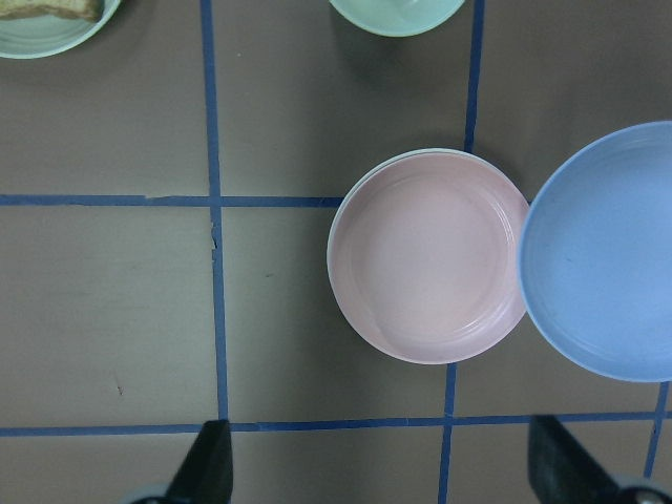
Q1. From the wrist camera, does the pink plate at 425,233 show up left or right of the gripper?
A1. Right.

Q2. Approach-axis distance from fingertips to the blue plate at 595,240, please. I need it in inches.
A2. ~11.3 in.

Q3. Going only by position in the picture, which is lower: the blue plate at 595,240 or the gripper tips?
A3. The gripper tips.

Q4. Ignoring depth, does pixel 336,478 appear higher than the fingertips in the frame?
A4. No.

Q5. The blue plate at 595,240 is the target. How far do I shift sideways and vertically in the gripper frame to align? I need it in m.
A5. 0.222 m right and 0.039 m up.

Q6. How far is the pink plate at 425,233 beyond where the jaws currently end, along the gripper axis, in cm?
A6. ~33.7 cm.

